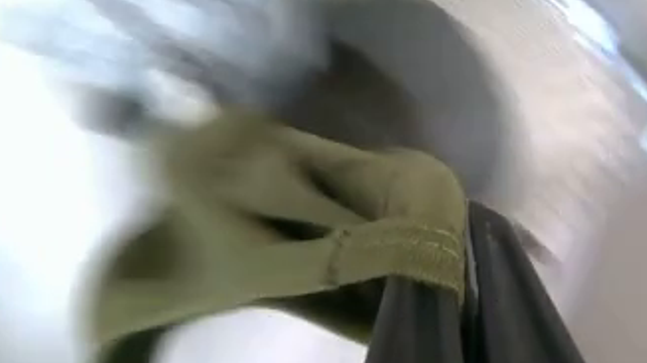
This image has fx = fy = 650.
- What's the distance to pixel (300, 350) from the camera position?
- 0.985 m
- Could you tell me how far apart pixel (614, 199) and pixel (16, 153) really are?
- 1.121 m
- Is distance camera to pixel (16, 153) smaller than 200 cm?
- yep
